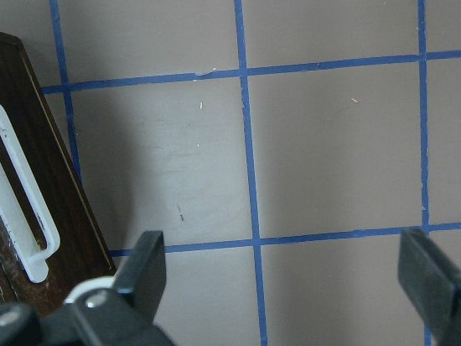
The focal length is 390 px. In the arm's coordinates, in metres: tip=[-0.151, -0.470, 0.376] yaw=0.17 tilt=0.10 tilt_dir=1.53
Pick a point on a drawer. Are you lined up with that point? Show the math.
Drawer: pixel (38, 160)
Where the gripper would land: (262, 140)
Offset right in the picture ≈ -0.266 m
Offset up in the picture ≈ -0.012 m
Picture right, in the arm's axes = (cos(yaw), sin(yaw)) = (cos(0.17), sin(0.17)) = (0.986, 0.169)
Picture up, in the arm's axes = (-sin(yaw), cos(yaw)) = (-0.169, 0.986)
Move = offset right × picture right + offset up × picture up = -0.266 × (0.986, 0.169) + (-0.012) × (-0.169, 0.986) = (-0.260, -0.057) m
Target = tip + move = (-0.151, -0.470) + (-0.260, -0.057) = (-0.411, -0.527) m
Distance to move = √((-0.260)² + (-0.057)²) = 0.266 m
Lined up (within 0.02 m)? 0.266 ≥ 0.02, so no
